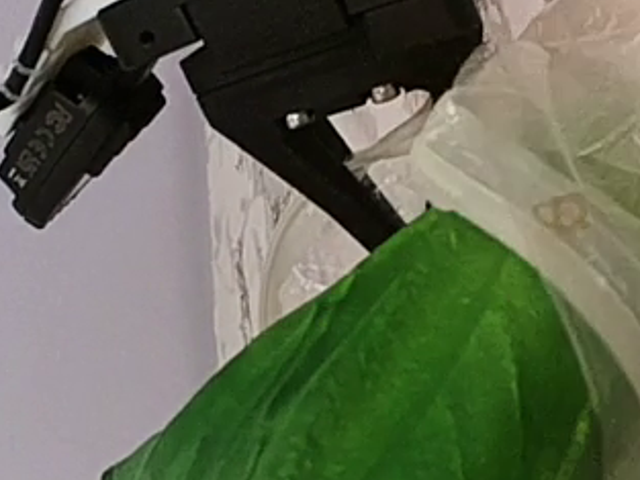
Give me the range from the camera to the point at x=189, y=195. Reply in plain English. Around 67.0 cm.
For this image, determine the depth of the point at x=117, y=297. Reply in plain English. Roughly 62.9 cm.
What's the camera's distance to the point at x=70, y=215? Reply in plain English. 61.4 cm or so.
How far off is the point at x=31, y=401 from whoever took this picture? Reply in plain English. Its depth is about 58.3 cm.
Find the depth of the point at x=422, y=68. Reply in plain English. Depth: 14.6 cm.
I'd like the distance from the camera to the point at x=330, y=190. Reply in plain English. Estimated at 17.4 cm.
